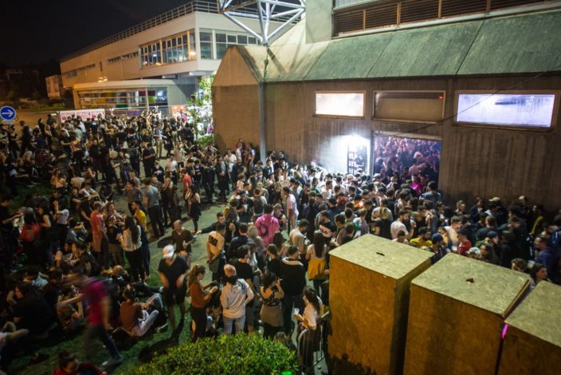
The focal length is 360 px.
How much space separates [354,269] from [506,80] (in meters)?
8.22

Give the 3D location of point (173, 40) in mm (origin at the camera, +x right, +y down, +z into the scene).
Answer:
(-12058, -16587, 41429)

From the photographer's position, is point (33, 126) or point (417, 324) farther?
point (33, 126)

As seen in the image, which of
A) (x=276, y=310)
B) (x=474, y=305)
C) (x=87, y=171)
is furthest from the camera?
(x=87, y=171)

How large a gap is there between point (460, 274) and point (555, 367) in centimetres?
119

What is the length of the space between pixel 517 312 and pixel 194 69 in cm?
3915

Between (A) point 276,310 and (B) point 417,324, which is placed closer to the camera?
(B) point 417,324

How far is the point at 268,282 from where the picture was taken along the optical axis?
18.2 ft

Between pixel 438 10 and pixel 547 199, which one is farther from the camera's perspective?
pixel 438 10

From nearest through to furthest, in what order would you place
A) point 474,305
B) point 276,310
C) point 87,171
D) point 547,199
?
point 474,305 < point 276,310 < point 547,199 < point 87,171

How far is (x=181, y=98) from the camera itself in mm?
41239

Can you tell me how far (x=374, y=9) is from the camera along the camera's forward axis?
14.3 metres

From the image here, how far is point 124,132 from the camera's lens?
1856 cm

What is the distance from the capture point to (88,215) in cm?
968

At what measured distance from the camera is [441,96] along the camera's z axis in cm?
1099

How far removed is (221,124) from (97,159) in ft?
23.7

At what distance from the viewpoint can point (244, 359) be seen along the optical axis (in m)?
3.60

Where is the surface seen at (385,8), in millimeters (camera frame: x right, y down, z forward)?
(4022, -6850, 13926)

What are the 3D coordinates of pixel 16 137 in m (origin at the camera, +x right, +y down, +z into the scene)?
(-13.65, -2.58, 19.08)

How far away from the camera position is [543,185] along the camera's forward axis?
918 centimetres

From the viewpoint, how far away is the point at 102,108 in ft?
119

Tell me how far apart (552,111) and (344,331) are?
818cm

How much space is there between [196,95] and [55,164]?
46.0 feet
